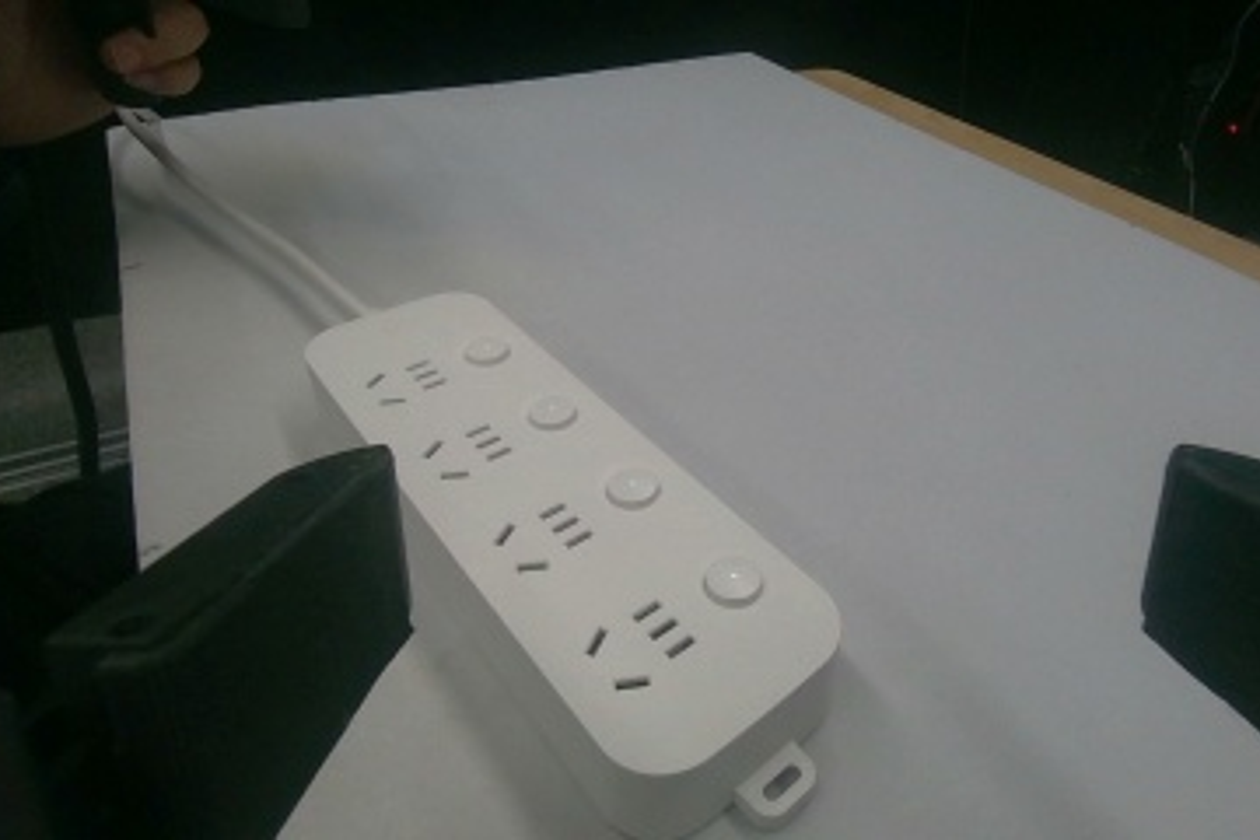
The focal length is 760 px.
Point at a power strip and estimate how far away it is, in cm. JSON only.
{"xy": [652, 628], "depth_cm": 18.1}
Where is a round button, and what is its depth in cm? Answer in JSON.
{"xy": [733, 579], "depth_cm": 19.2}
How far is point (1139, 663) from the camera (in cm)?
21.6
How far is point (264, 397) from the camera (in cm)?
28.5
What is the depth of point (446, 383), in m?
0.25
